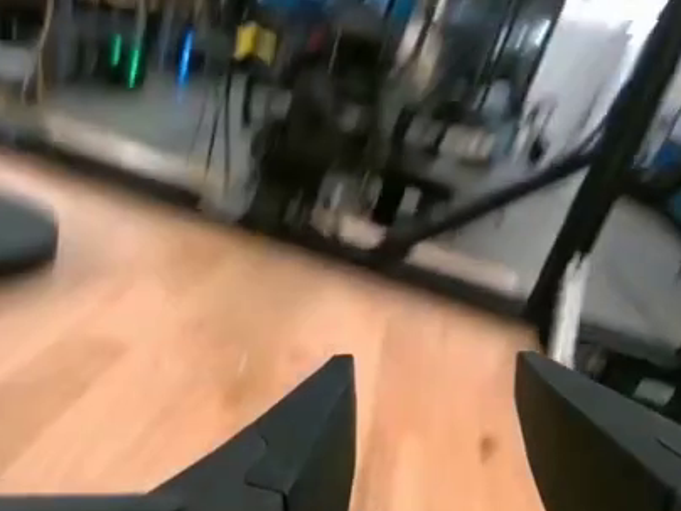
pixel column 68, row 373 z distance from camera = 37.4 centimetres
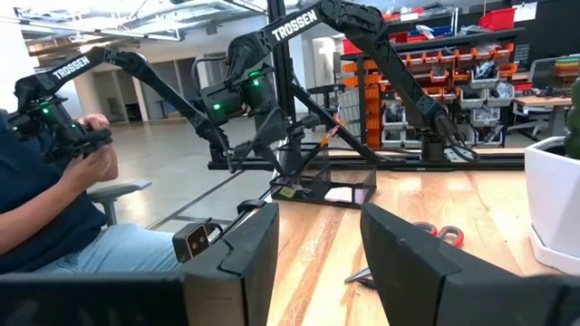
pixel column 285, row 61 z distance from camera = 72.9 centimetres
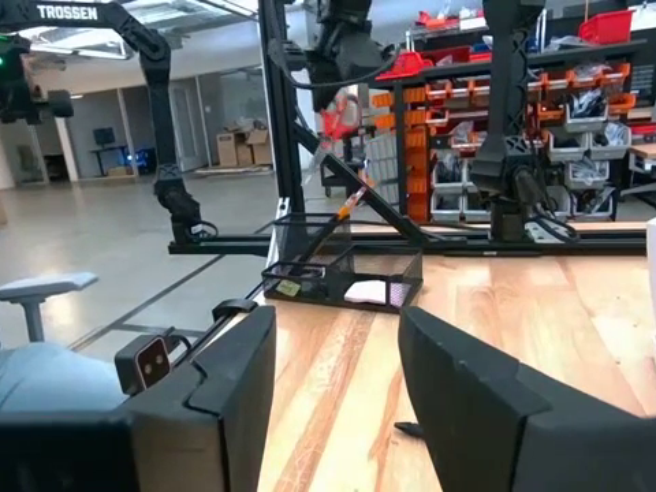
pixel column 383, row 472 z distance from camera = 32.0 centimetres
